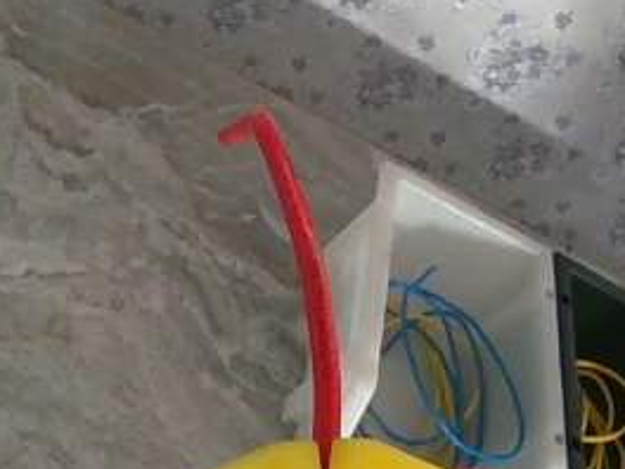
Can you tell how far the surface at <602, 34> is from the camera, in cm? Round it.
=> approx. 58 centimeters
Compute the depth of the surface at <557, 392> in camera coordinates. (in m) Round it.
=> approx. 0.49 meters
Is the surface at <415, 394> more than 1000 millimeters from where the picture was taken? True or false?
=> false
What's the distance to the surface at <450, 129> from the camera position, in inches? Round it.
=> approx. 26 inches
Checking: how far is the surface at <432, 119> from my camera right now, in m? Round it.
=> approx. 0.65 meters
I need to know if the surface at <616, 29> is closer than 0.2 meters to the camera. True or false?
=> false
